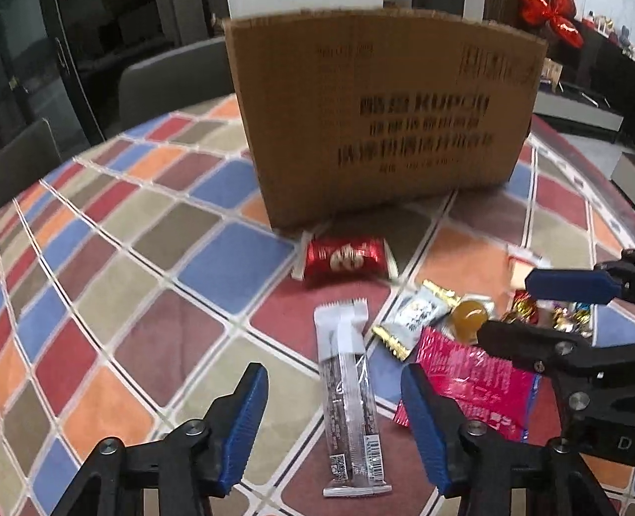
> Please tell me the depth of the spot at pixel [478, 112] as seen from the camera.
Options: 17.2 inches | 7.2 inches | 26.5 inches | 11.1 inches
7.2 inches
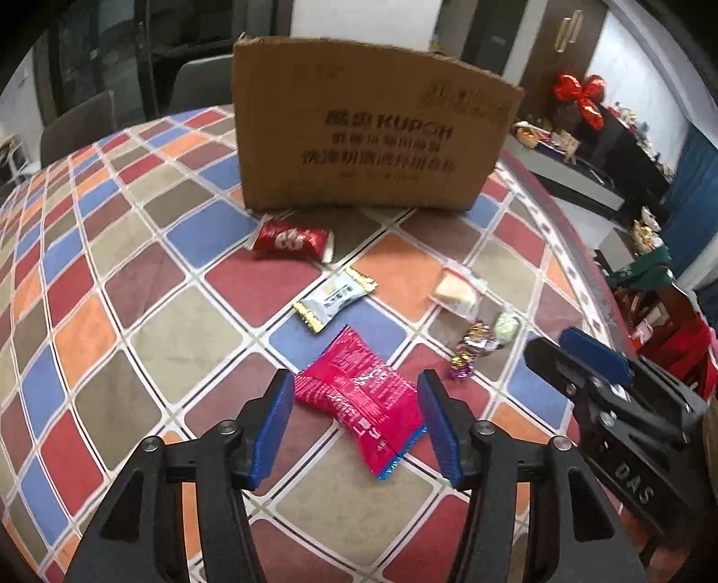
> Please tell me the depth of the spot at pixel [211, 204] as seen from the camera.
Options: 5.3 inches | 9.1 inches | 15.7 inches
9.1 inches
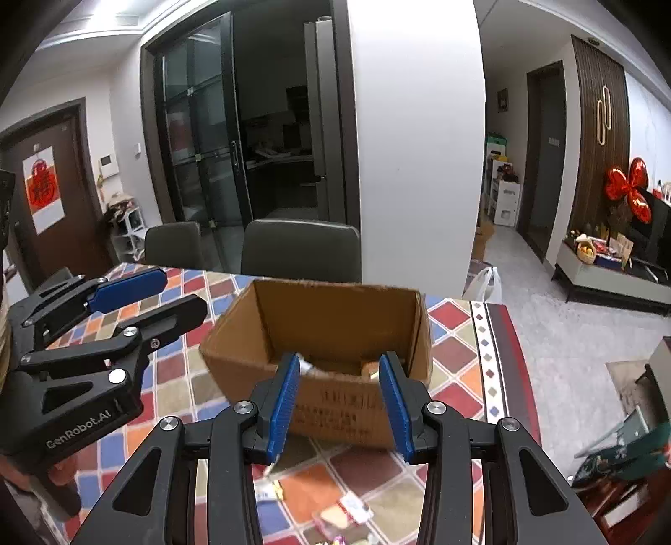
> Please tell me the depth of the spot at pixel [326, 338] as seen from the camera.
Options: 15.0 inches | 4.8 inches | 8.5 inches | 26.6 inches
15.0 inches
